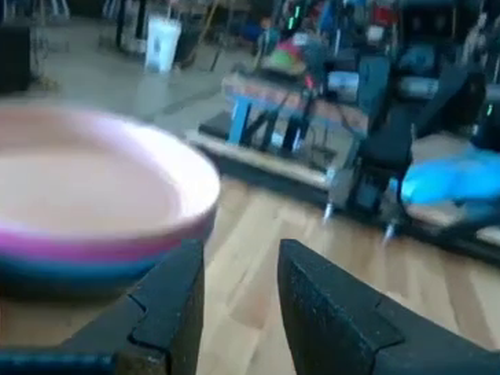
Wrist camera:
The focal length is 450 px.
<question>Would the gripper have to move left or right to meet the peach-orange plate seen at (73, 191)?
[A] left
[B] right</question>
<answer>[A] left</answer>
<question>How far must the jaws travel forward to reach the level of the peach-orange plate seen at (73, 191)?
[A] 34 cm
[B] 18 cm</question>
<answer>[B] 18 cm</answer>
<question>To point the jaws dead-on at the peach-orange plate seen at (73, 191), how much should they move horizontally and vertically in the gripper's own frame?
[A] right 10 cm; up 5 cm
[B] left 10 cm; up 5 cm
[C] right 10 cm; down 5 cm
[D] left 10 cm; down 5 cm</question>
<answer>[D] left 10 cm; down 5 cm</answer>
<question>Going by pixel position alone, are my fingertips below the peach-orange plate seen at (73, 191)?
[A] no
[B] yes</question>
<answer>[B] yes</answer>
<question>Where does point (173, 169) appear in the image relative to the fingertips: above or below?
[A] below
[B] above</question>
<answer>[B] above</answer>
